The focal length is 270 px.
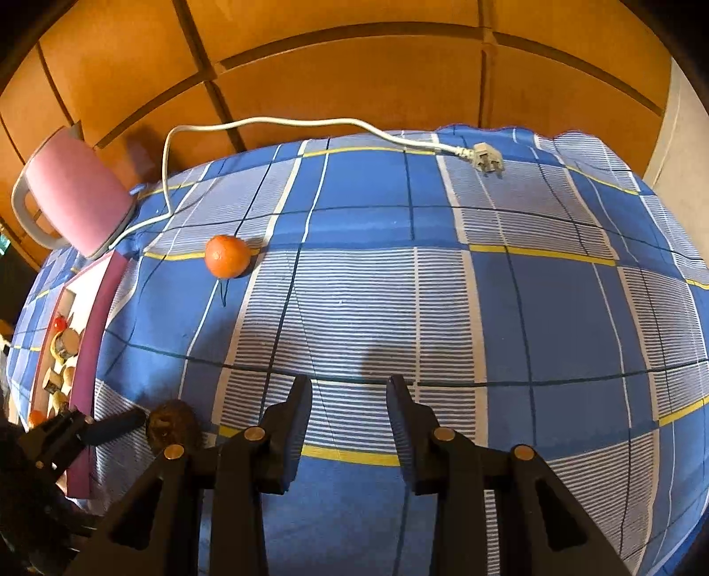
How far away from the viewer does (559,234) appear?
19.0 cm

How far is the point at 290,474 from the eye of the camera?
0.227 ft

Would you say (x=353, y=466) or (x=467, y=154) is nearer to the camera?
(x=353, y=466)

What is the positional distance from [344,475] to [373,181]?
25.6 cm

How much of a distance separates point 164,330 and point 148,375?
0.044 m

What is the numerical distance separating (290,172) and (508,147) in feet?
0.930

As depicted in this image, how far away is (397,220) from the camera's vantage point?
0.223 m

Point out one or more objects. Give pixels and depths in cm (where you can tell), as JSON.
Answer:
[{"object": "purple-rimmed tray", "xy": [94, 341]}, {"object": "pink kettle", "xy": [73, 202]}, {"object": "plug", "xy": [486, 158], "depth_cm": 23.1}]

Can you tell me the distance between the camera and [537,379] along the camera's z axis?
0.459 feet

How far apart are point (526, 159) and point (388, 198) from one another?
7.91 inches

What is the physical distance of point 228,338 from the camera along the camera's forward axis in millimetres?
193

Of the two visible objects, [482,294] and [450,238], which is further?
[450,238]

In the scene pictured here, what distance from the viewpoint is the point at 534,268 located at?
178 millimetres

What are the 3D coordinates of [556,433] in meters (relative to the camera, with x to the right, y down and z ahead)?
(0.129, 0.077, 0.120)

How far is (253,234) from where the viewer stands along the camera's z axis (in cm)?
24.6

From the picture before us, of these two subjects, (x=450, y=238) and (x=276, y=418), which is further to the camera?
(x=450, y=238)

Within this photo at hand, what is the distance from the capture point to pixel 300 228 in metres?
0.237

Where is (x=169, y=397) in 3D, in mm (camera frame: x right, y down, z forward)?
(-141, 69, 173)
